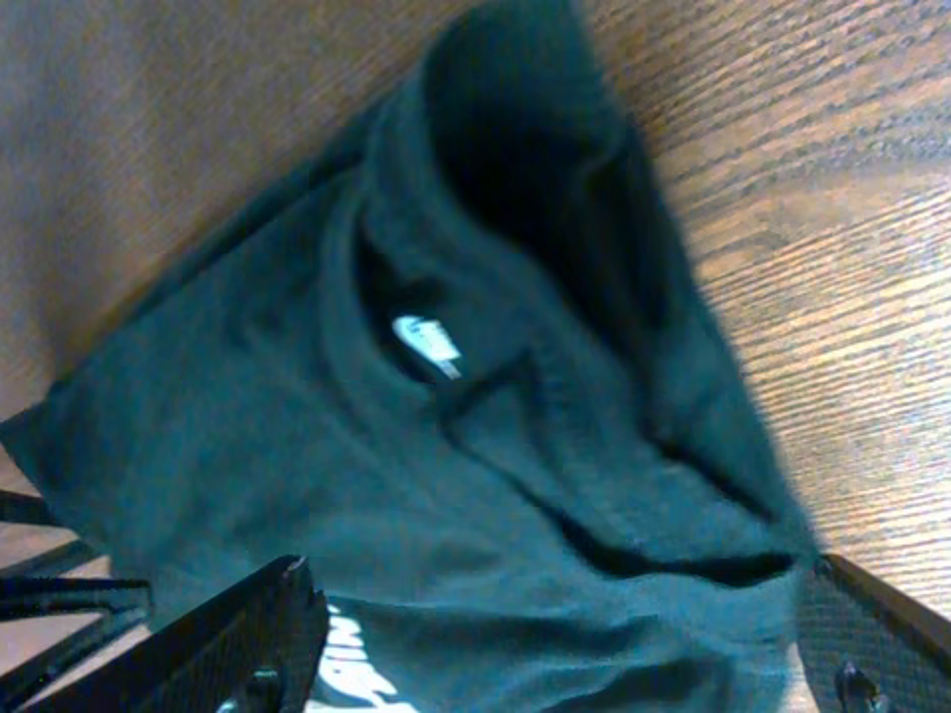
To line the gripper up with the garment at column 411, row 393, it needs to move 0.040 metres to the left.
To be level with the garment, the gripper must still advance 0.084 metres.
